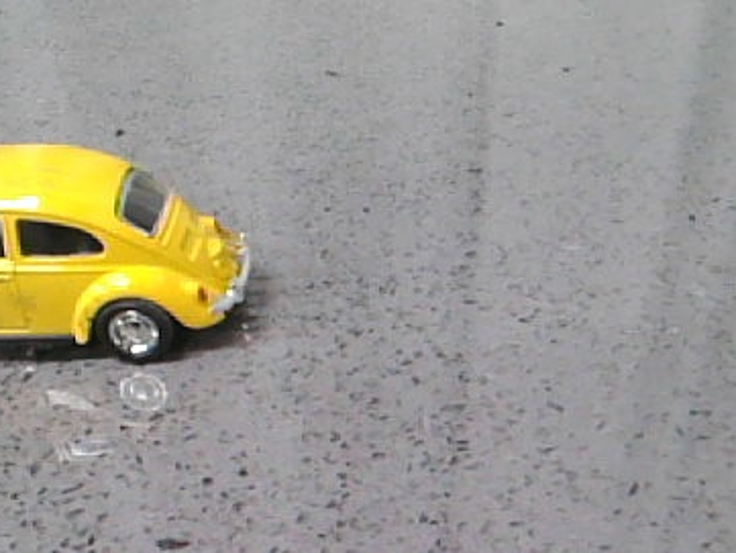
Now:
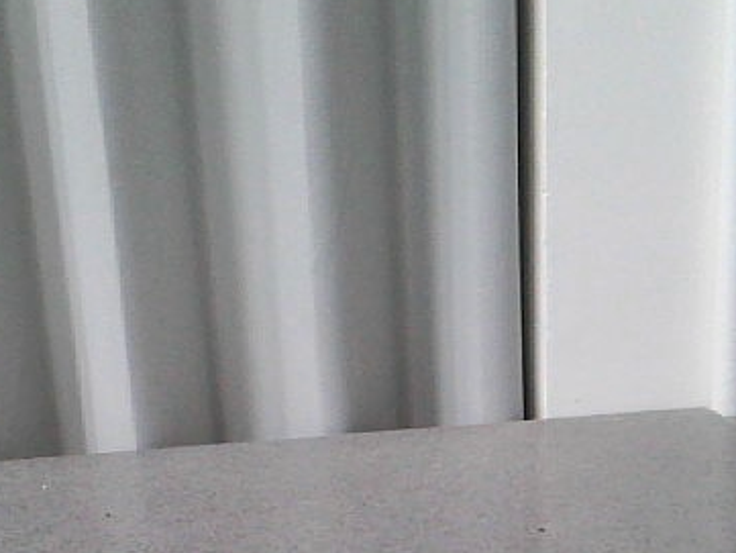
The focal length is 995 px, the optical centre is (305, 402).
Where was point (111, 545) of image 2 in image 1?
[2, 41]
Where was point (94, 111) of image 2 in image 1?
out of view
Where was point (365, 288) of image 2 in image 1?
out of view
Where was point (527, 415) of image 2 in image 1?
out of view
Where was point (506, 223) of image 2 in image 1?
out of view
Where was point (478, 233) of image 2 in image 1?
out of view
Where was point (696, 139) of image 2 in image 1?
out of view
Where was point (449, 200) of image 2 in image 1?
out of view
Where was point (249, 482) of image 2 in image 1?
out of view
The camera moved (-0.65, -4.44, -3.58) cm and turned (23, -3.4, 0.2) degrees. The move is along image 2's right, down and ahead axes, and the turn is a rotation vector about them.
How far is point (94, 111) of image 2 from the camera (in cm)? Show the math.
Same point in image 1: out of view, so can't triangulate
Estimated depth ≈ 62.8 cm
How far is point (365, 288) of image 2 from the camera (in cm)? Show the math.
Same point in image 1: out of view, so can't triangulate
Estimated depth ≈ 67.5 cm
